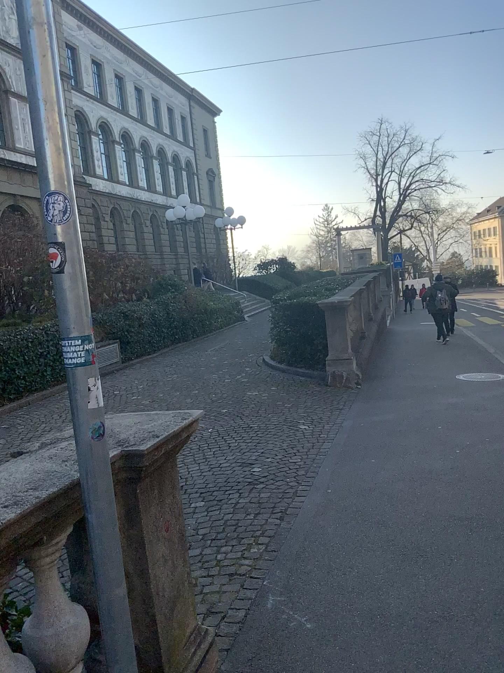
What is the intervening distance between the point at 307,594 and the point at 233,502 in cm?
147

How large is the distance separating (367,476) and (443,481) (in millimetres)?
571

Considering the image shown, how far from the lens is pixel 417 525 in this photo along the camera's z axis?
351 centimetres

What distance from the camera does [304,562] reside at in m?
3.14

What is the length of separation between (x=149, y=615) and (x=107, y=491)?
2.82ft

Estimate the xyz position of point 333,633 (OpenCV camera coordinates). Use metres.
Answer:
(0.36, 1.34, 2.47)

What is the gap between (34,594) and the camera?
66.0 inches

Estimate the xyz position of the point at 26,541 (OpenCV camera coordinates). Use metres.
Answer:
(-0.60, 0.56, 1.48)

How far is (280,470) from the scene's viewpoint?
4.79 metres

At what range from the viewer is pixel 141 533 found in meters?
1.92

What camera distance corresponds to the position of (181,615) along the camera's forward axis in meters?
2.11

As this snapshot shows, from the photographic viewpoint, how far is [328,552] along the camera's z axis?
3.24 metres

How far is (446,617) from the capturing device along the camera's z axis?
2533 mm

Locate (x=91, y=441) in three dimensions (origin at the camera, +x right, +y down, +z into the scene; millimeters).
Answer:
(-385, 272, 1350)

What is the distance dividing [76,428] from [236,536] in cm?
257

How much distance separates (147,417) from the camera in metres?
2.08
